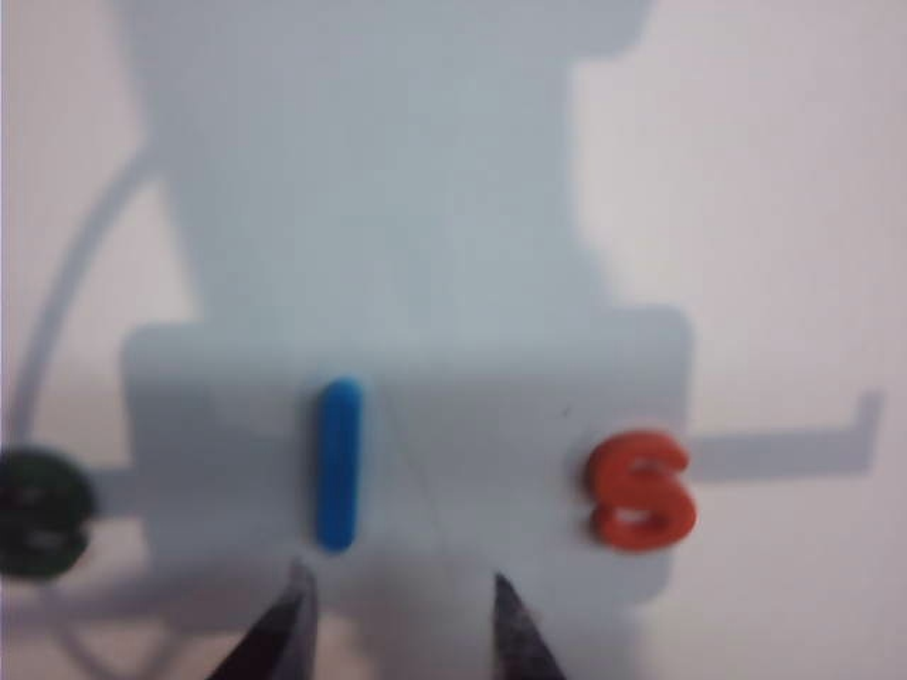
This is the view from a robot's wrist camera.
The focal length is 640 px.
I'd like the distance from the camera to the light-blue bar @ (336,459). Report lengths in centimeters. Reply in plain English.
I'd estimate 11.9 centimeters.
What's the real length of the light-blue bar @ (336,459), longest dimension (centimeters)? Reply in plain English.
3.4 centimeters or so.
